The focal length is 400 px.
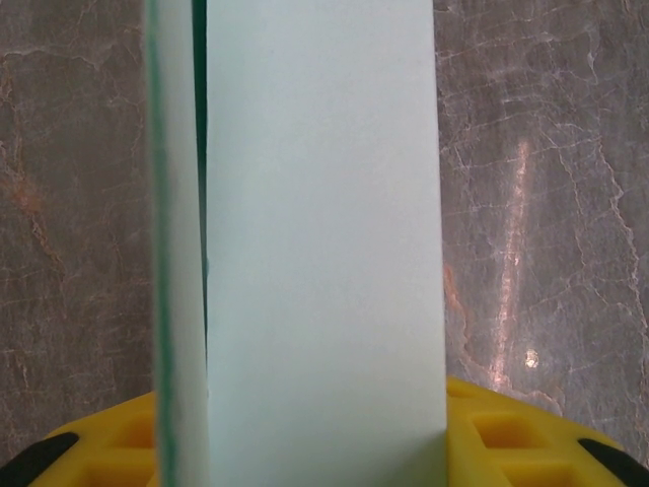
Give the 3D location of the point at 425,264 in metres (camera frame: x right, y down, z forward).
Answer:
(0.018, 0.003, 0.067)

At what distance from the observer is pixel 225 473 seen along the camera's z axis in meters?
0.063

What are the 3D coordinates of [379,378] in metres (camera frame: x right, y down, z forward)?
(0.010, 0.022, 0.065)

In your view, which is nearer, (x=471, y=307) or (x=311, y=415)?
(x=311, y=415)

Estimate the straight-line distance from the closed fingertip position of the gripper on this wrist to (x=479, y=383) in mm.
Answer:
101

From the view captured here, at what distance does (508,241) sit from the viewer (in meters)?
0.171

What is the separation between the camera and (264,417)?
64 mm

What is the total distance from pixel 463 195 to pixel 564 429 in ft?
0.397

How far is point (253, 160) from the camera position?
6.7 centimetres

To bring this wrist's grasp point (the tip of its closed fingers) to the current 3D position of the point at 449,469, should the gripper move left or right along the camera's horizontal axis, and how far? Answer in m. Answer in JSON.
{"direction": "right", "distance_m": 0.020}

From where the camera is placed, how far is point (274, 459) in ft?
0.209

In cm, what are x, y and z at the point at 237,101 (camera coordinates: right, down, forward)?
(-1.4, -2.4, 6.8)

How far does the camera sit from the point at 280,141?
6.8 centimetres

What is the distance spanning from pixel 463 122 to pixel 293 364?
0.148 metres

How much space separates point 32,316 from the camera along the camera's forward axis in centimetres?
16.1

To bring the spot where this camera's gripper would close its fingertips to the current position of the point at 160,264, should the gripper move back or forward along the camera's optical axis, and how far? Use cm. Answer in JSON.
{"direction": "forward", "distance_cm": 7.1}

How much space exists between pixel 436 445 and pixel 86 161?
169 mm

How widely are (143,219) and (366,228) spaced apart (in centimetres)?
12.8

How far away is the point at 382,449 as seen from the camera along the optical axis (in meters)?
0.064

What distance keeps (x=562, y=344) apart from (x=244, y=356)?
0.519 ft

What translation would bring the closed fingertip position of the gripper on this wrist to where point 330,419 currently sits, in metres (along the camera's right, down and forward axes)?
(0.001, -0.006, -0.029)

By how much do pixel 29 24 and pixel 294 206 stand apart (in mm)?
180

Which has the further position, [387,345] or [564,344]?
[564,344]

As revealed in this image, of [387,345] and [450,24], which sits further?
[450,24]

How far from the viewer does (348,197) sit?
0.068 m
